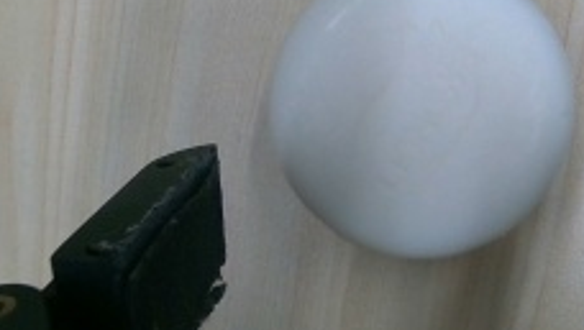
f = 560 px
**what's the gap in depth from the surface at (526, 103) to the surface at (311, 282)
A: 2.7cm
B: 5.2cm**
B

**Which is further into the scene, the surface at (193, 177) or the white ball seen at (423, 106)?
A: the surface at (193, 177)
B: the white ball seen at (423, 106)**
B

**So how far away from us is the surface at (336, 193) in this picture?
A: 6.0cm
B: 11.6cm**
B

